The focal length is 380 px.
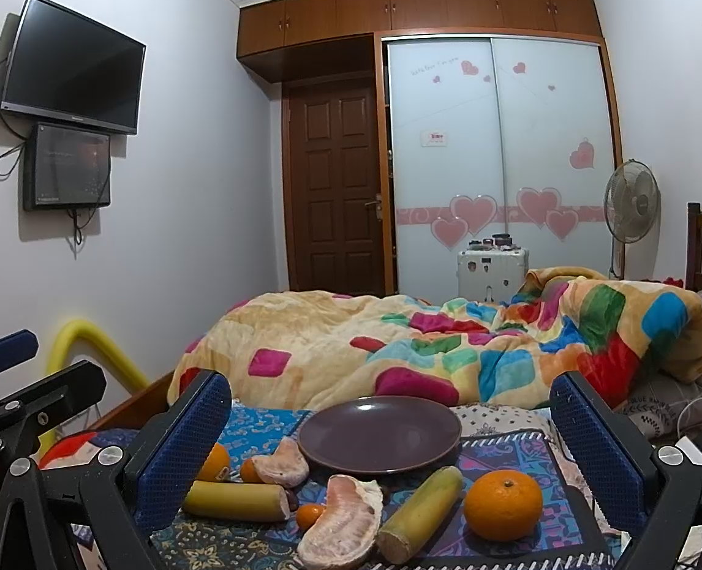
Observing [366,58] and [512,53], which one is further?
[366,58]

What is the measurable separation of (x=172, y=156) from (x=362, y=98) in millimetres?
1624

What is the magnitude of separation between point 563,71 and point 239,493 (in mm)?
2586

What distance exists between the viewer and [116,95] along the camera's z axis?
46.81 inches

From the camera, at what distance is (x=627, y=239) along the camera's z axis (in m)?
1.525

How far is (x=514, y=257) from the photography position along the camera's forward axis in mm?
1766

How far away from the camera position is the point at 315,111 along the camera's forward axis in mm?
2838

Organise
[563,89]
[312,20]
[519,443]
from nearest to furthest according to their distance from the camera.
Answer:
[519,443] < [563,89] < [312,20]

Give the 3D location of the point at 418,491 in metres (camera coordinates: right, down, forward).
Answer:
(0.054, 0.181, 0.291)

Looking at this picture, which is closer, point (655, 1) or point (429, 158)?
point (655, 1)

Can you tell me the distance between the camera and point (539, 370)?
664 millimetres

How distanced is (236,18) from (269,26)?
29.5 centimetres

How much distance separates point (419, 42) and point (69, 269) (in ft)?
7.499

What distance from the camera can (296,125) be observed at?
9.483 ft

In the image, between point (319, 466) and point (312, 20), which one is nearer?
point (319, 466)

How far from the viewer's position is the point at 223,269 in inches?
90.96

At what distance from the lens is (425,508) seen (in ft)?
0.870

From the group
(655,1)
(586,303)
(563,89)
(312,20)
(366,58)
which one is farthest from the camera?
(366,58)

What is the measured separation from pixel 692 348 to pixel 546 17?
2.310 metres

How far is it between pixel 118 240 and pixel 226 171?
3.528 ft

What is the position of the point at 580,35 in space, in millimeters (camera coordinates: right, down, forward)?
(1444, -1619, 1719)

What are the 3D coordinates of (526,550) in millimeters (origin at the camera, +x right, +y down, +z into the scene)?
(133, 216, 224)

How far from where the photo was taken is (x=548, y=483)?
0.298 metres
